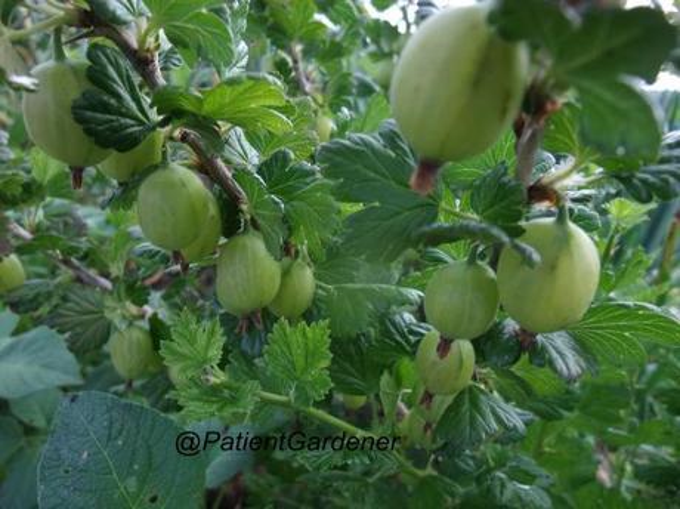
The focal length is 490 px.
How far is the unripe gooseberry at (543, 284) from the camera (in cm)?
9.7
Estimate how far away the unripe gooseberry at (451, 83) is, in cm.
7.6
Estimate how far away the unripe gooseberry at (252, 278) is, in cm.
12.3
